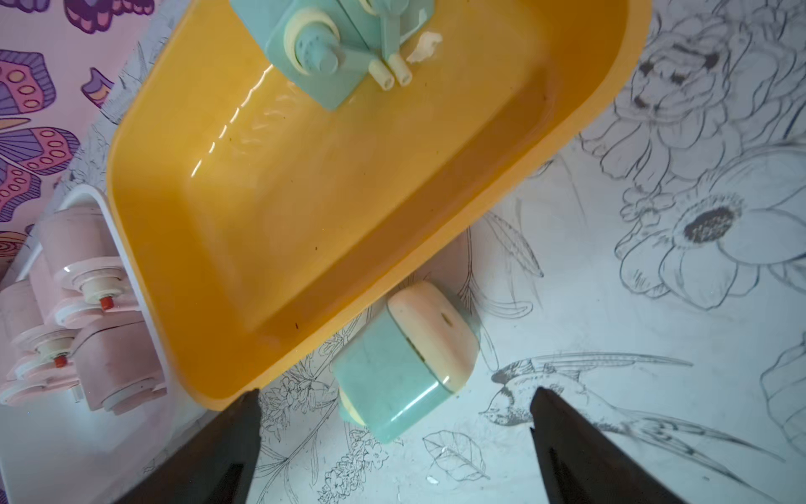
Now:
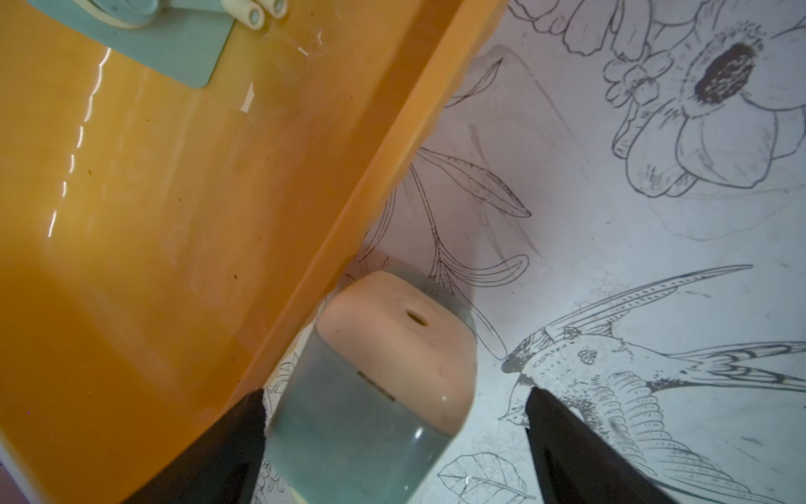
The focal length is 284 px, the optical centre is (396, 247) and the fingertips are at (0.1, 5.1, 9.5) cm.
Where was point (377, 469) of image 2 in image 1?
[402, 397]
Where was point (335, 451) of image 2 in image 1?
[379, 379]
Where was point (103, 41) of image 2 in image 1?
[285, 73]
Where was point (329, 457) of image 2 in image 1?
[375, 381]
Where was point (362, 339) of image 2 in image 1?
[413, 320]
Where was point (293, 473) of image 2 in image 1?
[350, 383]
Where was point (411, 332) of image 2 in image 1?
[442, 327]
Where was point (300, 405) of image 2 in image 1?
[365, 345]
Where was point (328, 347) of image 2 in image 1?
[393, 318]
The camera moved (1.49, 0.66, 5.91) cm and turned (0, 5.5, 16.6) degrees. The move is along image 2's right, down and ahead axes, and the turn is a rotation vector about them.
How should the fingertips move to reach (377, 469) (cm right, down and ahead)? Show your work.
Match in image 1: (402, 397)
Lens distortion: small
Corrected for the turn = (402, 397) rotated by (0, -5.5, -16.6) degrees = (418, 392)
Disparity in y = 392 − 469 = -77 px
Pixels from centre = 392 − 247 = 145 px
Depth = (focal length × move down − pixels from centre × move ahead) / disparity = (284 × 0.66 − 145 × 5.91) / (-77) = (187.44 − 856.95) / (-77) = -669.51 / (-77) = 8.7 cm
Right of the camera ≈ -0.6 cm
Down from the camera ≈ 6.4 cm
From the fingertips = (right, down, depth) − fingertips = (-0.6, 6.4, 8.7) − (0.1, 5.1, 9.5) = (-0.7, 1.3, -0.8) cm
Between the fingers? yes
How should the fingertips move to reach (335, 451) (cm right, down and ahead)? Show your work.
Match in image 1: (379, 379)
Lens distortion: small
Corrected for the turn = (379, 379) rotated by (0, -5.5, -16.6) degrees = (391, 383)
Disparity in y = 383 − 451 = -68 px
Pixels from centre = 383 − 247 = 136 px
Depth = (focal length × move down − pixels from centre × move ahead) / disparity = (284 × 0.66 − 136 × 5.91) / (-68) = (187.44 − 803.76) / (-68) = -616.32 / (-68) = 9.1 cm
Right of the camera ≈ -1.9 cm
Down from the camera ≈ 6.1 cm
From the fingertips = (right, down, depth) − fingertips = (-1.9, 6.1, 9.1) − (0.1, 5.1, 9.5) = (-2.0, 1.0, -0.4) cm
Between the fingers? yes
